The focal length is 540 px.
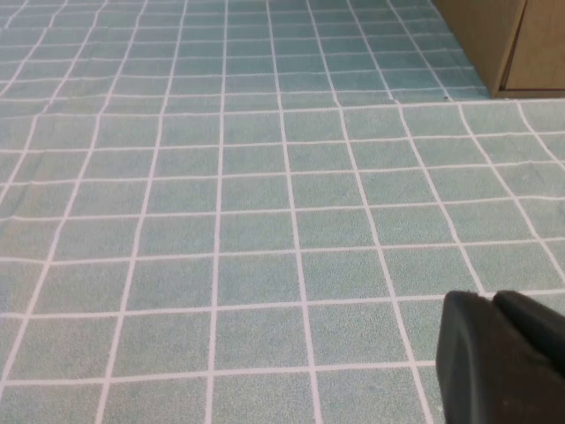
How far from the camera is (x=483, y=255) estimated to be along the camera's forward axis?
0.301 m

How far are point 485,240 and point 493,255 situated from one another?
1.2 centimetres

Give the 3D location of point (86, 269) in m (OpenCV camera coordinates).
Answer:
(-0.108, 0.029, 0.295)

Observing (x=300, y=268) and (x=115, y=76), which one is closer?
(x=300, y=268)

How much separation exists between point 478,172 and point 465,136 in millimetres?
44

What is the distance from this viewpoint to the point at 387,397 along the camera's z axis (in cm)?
23.5

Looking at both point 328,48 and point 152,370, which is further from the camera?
point 328,48

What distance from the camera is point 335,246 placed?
12.14 inches

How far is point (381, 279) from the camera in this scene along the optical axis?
0.288 metres

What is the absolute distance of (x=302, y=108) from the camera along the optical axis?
0.430m

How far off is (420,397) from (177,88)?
0.328 metres

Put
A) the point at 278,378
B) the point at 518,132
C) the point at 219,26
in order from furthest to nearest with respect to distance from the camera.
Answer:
the point at 219,26, the point at 518,132, the point at 278,378

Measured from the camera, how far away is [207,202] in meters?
0.339

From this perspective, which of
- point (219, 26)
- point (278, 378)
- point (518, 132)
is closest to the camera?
point (278, 378)

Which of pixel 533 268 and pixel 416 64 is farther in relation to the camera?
pixel 416 64

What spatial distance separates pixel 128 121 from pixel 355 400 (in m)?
0.282

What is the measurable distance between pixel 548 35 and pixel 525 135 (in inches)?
3.14

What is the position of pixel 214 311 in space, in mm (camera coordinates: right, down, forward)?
(-35, 48, 272)

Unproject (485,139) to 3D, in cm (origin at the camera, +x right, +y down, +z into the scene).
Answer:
(14.6, -5.7, 39.2)

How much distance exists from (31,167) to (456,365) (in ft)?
1.127

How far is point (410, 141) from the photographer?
1.281ft

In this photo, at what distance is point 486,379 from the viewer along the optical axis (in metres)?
0.082

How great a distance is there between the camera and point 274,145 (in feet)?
1.277
